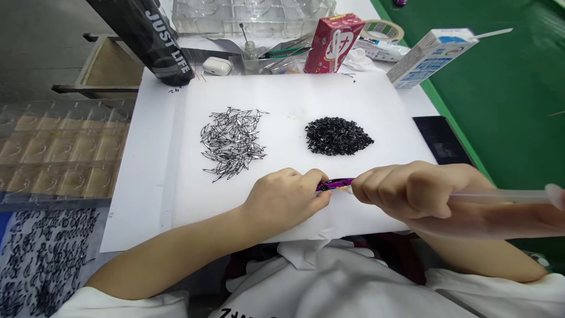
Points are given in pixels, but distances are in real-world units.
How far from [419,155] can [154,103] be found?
49.2 centimetres

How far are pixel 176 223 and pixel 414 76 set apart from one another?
20.95 inches

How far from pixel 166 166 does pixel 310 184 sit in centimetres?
24.0

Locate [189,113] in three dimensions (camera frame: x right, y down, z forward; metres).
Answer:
(-0.165, -0.105, 0.259)

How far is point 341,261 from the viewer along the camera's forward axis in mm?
274

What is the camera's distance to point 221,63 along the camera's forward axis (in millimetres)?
310

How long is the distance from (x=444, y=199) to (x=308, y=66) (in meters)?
0.38

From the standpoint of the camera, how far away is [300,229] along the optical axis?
8.32 inches

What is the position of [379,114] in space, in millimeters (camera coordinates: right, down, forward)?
(176, -108, 301)

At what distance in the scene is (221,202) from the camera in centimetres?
20.9

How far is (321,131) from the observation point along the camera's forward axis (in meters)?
0.27

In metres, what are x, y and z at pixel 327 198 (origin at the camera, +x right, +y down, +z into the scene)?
(0.053, 0.064, 0.190)

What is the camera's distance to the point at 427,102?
13.96 inches

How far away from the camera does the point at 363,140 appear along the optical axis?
27.2 centimetres

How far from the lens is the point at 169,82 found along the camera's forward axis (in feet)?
0.97

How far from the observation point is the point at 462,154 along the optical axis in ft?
0.97
